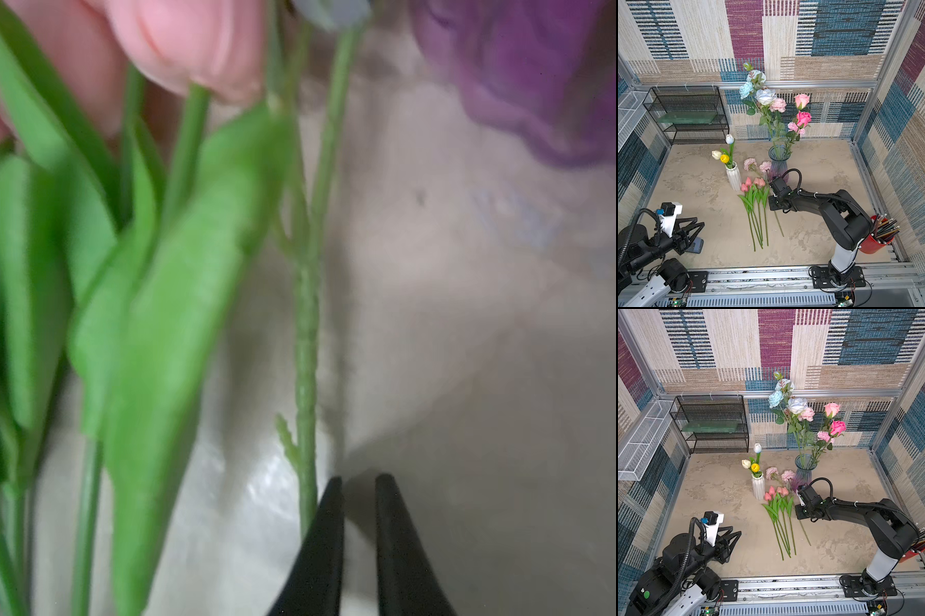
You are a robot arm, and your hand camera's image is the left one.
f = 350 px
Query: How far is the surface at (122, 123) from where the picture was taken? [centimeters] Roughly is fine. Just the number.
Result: 11
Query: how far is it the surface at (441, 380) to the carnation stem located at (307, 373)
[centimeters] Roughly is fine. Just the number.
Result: 4
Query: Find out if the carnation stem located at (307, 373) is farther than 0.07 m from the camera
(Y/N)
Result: Y
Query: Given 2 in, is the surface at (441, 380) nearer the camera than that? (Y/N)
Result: N
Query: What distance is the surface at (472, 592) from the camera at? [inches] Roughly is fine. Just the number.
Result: 4
